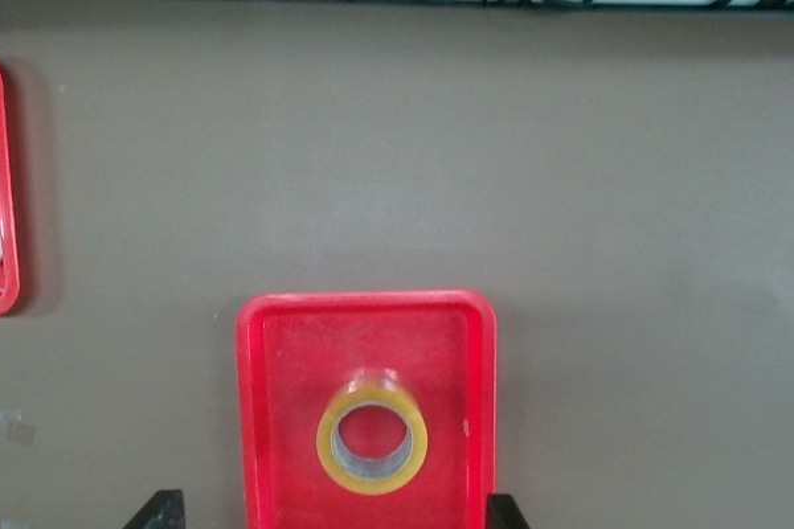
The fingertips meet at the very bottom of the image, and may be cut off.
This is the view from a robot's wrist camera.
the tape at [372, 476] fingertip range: 0.376 m
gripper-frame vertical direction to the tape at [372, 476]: down
